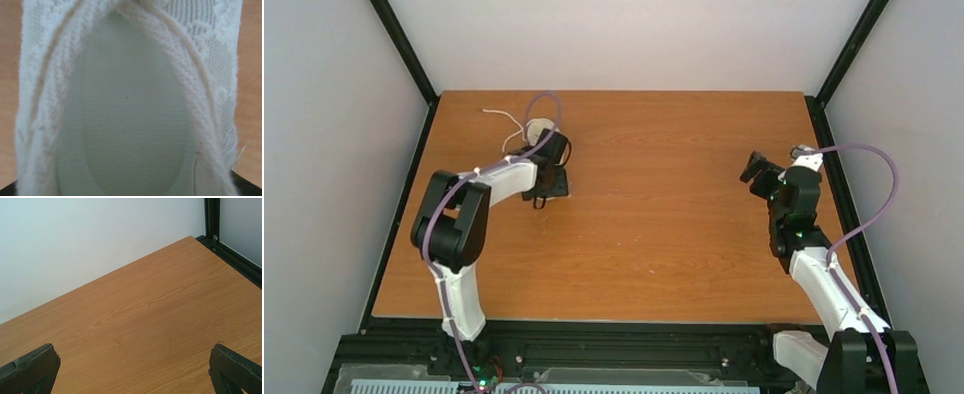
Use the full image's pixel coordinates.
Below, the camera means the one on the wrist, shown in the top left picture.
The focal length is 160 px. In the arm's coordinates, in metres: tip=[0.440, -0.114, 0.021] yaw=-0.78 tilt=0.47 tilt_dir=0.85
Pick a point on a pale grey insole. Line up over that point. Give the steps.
Pale grey insole: pixel (127, 122)
Spot straight below the gripper: (130, 156)
Gap right in the picture ≈ -0.002 m
Gap up in the picture ≈ 0.021 m
Picture right, in the arm's axes = (cos(yaw), sin(yaw)) = (cos(-0.78), sin(-0.78)) = (0.711, -0.703)
Picture up, in the arm's axes = (-sin(yaw), cos(yaw)) = (0.703, 0.711)
Move = gap right · picture right + gap up · picture up = -0.002 · (0.711, -0.703) + 0.021 · (0.703, 0.711) = (0.013, 0.016) m
Goal = tip + move = (0.440, -0.114) + (0.013, 0.016) = (0.453, -0.098) m
Distance to move = √(0.013² + 0.016²) = 0.021 m
Lined up to begin with (within 0.02 m)? 0.021 ≥ 0.02, so no
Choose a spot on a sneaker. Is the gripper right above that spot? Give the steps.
Sneaker: pixel (131, 102)
Spot straight below the gripper: (130, 156)
Gap right in the picture ≈ 0.000 m
Gap up in the picture ≈ 0.033 m
Picture right, in the arm's axes = (cos(yaw), sin(yaw)) = (cos(-0.78), sin(-0.78)) = (0.711, -0.703)
Picture up, in the arm's axes = (-sin(yaw), cos(yaw)) = (0.703, 0.711)
Move = gap right · picture right + gap up · picture up = 0.000 · (0.711, -0.703) + 0.033 · (0.703, 0.711) = (0.023, 0.023) m
Goal = tip + move = (0.440, -0.114) + (0.023, 0.023) = (0.463, -0.091) m
Distance to move = √(0.023² + 0.023²) = 0.033 m
Lined up (within 0.02 m)? 0.033 ≥ 0.02, so no
